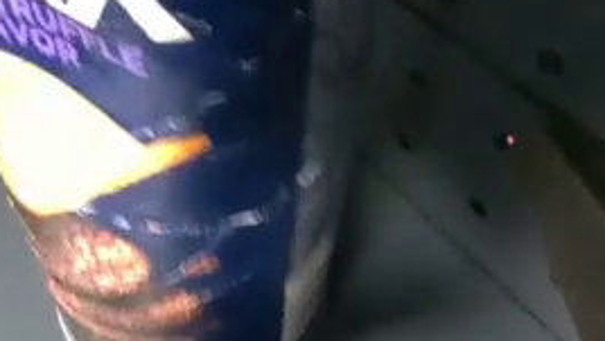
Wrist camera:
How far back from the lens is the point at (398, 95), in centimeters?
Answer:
18.4 centimeters
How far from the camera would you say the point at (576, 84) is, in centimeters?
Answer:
14.1 centimeters
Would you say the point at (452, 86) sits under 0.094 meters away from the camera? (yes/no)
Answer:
no
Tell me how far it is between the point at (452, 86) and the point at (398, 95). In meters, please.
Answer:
0.019 meters
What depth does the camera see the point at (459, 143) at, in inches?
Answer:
6.9 inches
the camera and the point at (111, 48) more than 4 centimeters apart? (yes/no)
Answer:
yes
